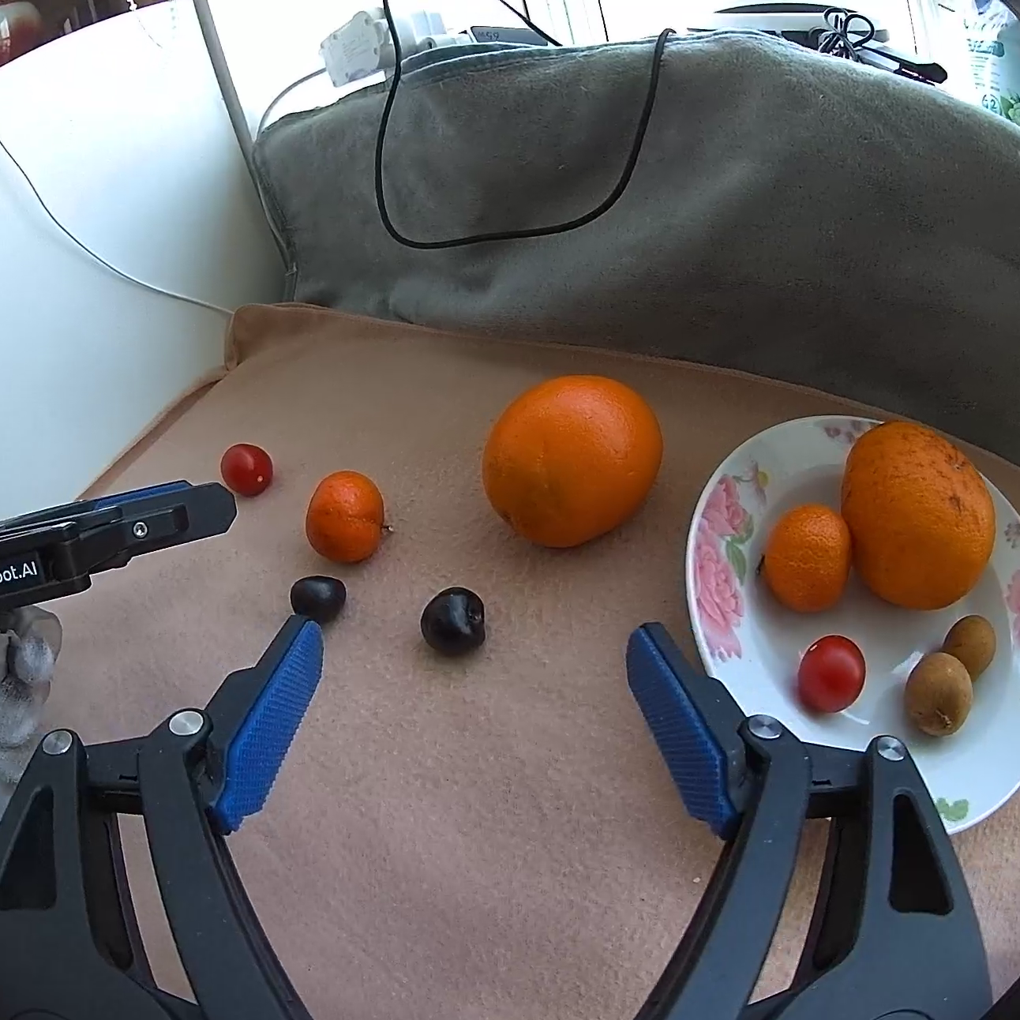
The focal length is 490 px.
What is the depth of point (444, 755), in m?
0.148
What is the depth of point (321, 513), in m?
0.202
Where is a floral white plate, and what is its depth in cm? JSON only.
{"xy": [750, 643], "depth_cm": 13.2}
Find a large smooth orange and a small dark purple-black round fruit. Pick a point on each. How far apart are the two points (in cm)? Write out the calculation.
Large smooth orange: at (570, 461), depth ≈ 16.5 cm
Small dark purple-black round fruit: at (451, 621), depth ≈ 16.7 cm
Difference in the image plane ≈ 6.9 cm
Depth difference = 16.7 - 16.5 = 0.2 cm
Straight-line distance = sqrt(difference in the image plane^2 + depth difference^2) = sqrt(6.9^2 + 0.2^2) = 6.9 cm
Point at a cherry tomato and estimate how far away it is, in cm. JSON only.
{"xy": [833, 668], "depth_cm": 11.3}
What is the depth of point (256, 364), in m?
0.389
